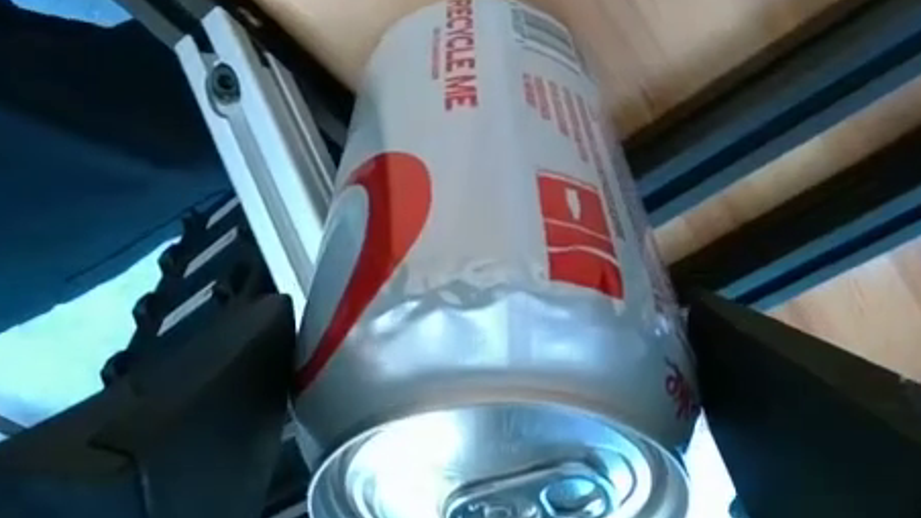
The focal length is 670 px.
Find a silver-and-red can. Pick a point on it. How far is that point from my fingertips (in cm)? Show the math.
Where the fingertips would meet: at (506, 329), depth: about 10.9 cm
Silver-and-red can: at (483, 270), depth: about 8.5 cm
Forward = object depth - fingertip depth = 8.5 - 10.9 = -2.4 cm
Right of the fingertips: about -0.5 cm
Down from the fingertips: about -1.2 cm
Straight-line distance = sqrt(forward^2 + right^2 + down^2) = sqrt((-2.4)^2 + (-0.5)^2 + (-1.2)^2) = 2.7 cm
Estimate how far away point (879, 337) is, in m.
0.25
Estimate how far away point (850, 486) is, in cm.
7.4
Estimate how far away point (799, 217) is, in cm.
21.2
